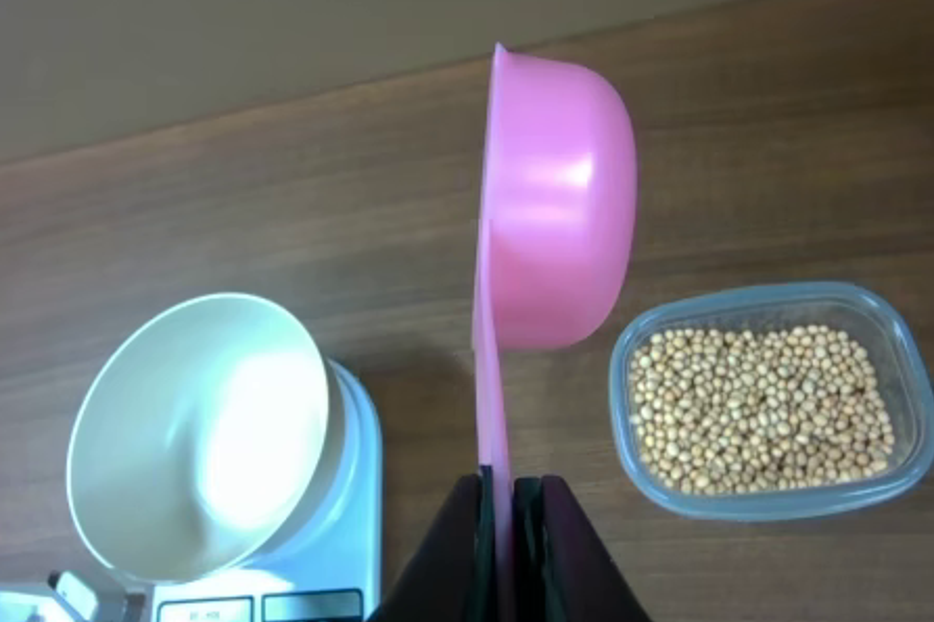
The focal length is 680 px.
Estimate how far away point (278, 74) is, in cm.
60.9
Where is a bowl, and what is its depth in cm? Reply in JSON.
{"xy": [759, 309], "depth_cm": 38.3}
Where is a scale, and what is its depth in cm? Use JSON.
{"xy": [308, 595], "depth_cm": 41.3}
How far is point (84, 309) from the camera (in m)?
0.582
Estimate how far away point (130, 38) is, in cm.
56.1
